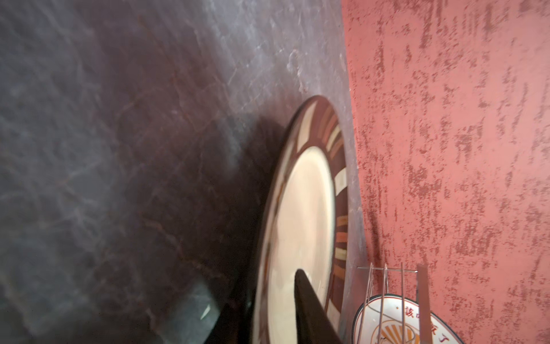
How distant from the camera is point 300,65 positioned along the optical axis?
0.627ft

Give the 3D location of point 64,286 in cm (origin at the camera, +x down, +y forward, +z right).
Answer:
(3.4, 6.0, -6.4)

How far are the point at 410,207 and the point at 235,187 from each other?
0.440 m

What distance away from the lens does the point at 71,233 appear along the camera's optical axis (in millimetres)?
61

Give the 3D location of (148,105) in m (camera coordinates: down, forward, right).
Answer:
(-0.025, 0.078, -0.050)

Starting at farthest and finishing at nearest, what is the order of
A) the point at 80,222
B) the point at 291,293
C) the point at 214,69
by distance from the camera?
1. the point at 291,293
2. the point at 214,69
3. the point at 80,222

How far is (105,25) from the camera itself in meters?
0.068

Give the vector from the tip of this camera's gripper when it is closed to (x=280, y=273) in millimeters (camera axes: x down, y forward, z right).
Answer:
(18, 42, 6)

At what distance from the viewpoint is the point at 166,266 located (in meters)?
0.084

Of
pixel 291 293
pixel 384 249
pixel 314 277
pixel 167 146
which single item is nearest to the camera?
pixel 167 146

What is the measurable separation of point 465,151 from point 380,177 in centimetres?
13.9

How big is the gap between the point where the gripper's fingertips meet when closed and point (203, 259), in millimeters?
37

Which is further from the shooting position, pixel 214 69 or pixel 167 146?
pixel 214 69

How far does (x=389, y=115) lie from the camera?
1.187ft

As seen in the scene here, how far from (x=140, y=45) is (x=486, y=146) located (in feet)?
1.504

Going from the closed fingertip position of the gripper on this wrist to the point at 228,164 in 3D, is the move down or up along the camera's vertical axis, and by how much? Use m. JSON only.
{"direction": "up", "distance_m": 0.054}

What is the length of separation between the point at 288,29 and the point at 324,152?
0.351ft

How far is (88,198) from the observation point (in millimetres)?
64

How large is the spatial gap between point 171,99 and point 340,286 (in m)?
0.245

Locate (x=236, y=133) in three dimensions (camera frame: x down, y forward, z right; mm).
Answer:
(-21, 119, -22)

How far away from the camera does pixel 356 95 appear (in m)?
0.378

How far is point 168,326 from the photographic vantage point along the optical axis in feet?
0.278

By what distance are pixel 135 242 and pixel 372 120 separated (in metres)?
0.414

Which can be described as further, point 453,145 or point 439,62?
point 453,145

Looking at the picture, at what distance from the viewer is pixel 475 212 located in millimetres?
354

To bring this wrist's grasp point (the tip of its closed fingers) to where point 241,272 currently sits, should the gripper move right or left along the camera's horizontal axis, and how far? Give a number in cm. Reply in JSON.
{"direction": "left", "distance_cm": 2.0}

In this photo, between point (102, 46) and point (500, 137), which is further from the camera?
point (500, 137)
